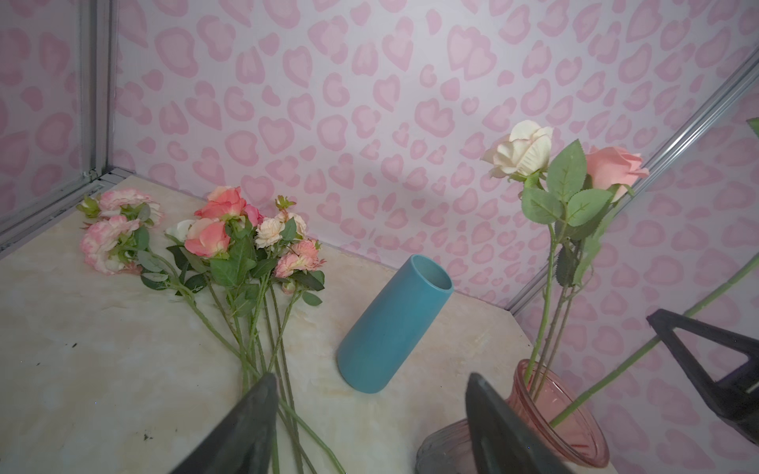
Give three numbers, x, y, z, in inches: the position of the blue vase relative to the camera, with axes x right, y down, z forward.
(1.2, 4.5, 14.3)
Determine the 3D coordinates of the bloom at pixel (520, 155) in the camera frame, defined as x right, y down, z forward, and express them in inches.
(6.7, -3.4, 11.8)
